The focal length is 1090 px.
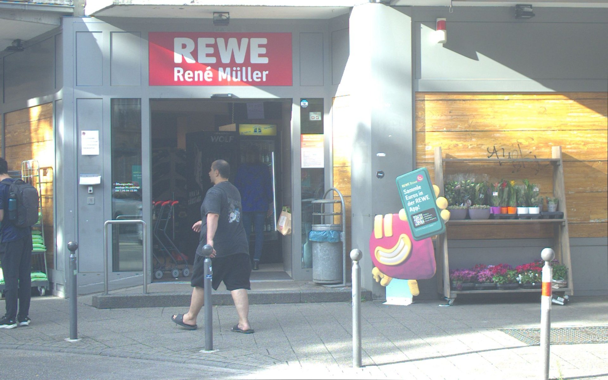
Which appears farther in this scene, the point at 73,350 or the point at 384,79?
the point at 384,79

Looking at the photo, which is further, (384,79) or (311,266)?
(311,266)

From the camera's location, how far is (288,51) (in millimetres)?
13693

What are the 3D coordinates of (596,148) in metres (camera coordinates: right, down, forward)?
(3.51, -0.45, 12.93)

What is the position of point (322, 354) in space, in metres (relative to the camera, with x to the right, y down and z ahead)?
(0.18, 1.46, 9.48)

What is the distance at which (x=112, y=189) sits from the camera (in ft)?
44.2

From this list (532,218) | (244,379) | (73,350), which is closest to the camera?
(244,379)

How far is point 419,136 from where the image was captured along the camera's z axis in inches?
501

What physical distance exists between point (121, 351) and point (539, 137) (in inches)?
226

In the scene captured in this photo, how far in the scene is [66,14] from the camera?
13426mm

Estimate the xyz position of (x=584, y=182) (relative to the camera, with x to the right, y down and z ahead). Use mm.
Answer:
(3371, -47, 12948)

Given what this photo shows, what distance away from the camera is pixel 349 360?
9.19 m

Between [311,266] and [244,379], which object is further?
[311,266]

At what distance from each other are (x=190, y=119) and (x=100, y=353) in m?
13.1

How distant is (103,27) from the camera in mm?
13455

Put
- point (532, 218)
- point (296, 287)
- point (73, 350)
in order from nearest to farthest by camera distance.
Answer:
point (73, 350), point (532, 218), point (296, 287)

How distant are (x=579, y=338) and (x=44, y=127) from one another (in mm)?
7823

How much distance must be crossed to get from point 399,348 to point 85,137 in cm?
566

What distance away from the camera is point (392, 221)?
12.5 metres

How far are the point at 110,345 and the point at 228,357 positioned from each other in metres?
1.31

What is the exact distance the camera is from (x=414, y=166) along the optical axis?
499 inches

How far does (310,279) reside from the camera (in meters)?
13.7

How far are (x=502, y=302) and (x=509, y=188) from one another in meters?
1.34
